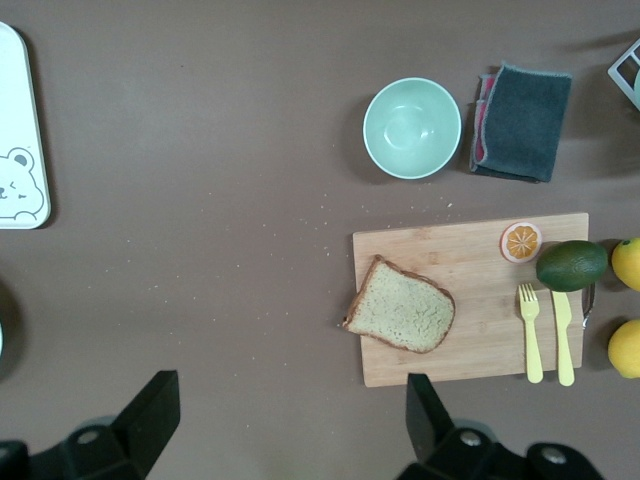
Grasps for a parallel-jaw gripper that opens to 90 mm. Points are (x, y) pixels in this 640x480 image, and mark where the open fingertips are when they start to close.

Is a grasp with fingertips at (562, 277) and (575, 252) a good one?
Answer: No

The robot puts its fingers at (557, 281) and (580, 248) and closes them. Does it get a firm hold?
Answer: No

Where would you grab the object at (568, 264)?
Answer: [[554, 294], [583, 234]]

